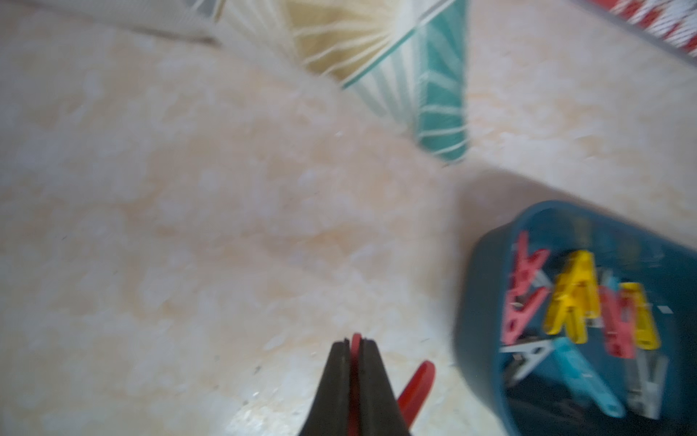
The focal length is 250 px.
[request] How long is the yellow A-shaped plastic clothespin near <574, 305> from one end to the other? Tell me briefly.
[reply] Roughly 74 millimetres.
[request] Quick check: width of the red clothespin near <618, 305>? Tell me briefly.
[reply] Approximately 26 millimetres.
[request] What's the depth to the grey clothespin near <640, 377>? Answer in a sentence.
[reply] The depth is 219 millimetres.
